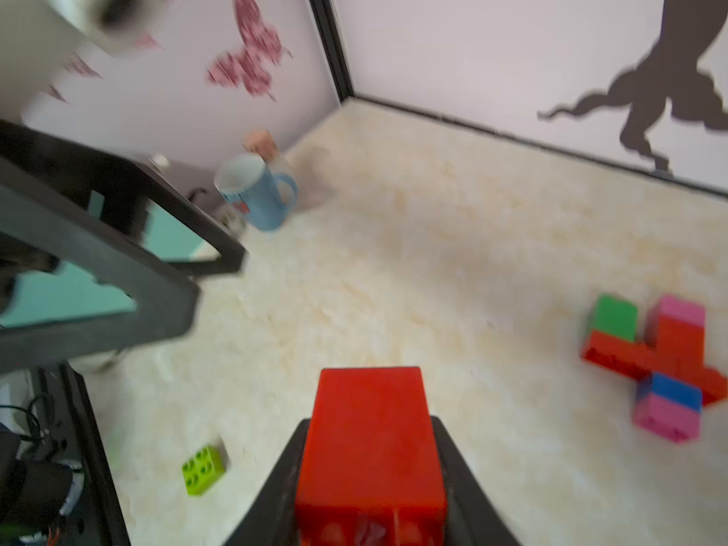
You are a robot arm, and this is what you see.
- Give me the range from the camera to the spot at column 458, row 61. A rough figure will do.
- Roughly 52 cm from the viewpoint.
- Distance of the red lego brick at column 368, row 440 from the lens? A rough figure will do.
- Looks like 8 cm.
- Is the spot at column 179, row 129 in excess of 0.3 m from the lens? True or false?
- true
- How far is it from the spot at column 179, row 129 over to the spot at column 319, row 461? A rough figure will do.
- 66 cm
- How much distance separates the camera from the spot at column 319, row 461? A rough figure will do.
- I'd say 7 cm.
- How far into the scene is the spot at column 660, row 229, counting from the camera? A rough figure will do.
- The spot at column 660, row 229 sits about 36 cm away.
